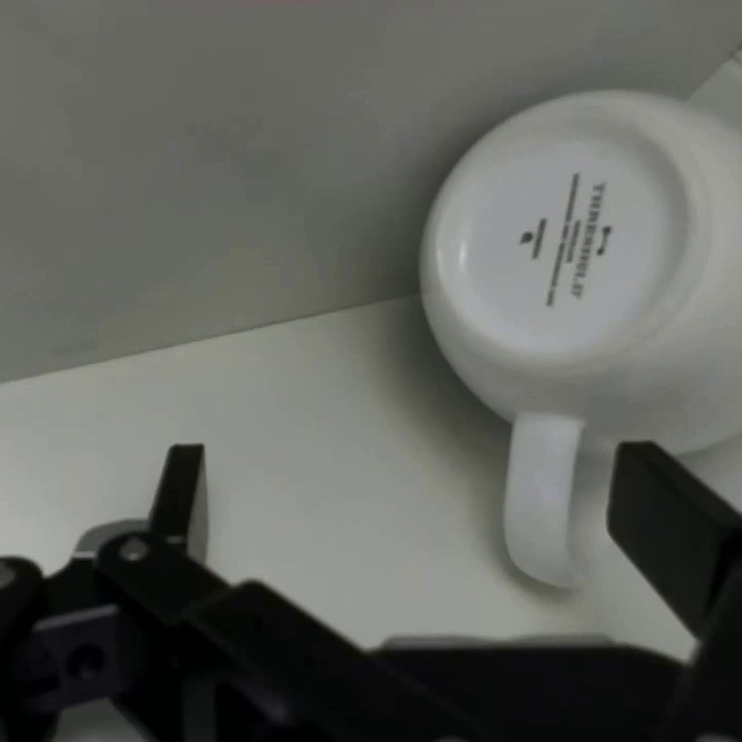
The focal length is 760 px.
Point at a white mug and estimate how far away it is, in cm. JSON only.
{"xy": [633, 277], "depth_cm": 17.0}
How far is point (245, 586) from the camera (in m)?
0.098
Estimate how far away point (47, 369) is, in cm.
16.9
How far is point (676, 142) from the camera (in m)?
0.169
